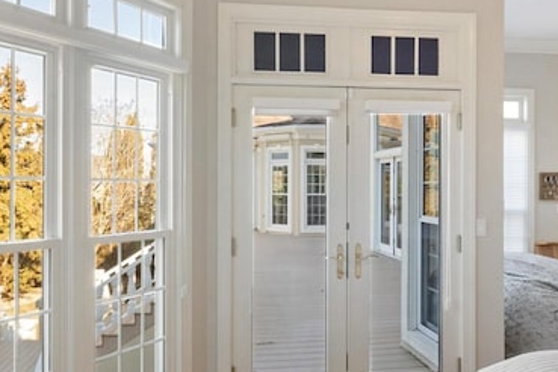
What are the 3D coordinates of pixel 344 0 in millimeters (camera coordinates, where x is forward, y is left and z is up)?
(3378, -402, 1156)

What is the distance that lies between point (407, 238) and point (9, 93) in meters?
2.52

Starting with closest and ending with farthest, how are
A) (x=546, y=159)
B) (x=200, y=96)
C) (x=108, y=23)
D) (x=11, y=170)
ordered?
(x=11, y=170), (x=108, y=23), (x=200, y=96), (x=546, y=159)

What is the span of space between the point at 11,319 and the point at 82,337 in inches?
14.2

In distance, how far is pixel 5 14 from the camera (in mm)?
2121

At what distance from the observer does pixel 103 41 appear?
8.37 feet

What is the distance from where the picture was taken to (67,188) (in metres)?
2.45

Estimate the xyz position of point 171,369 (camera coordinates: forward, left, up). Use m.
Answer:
(3.05, 0.61, -1.04)

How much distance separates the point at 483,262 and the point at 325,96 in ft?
4.85

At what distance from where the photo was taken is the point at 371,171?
11.5ft

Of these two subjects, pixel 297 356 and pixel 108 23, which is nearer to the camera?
pixel 108 23

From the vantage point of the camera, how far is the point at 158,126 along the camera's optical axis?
9.82ft

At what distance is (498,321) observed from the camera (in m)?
3.60

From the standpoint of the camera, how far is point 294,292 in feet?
11.3

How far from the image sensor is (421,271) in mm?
3617

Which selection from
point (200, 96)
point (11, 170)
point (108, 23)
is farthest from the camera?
point (200, 96)

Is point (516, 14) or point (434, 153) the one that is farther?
point (516, 14)

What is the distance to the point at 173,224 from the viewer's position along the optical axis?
3.05 m

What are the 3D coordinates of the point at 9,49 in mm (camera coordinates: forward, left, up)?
(2232, 1145, 582)

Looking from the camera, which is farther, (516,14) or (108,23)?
(516,14)

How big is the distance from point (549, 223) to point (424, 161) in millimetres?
3315

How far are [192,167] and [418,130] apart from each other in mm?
1483

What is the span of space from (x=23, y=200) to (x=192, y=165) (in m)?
1.04
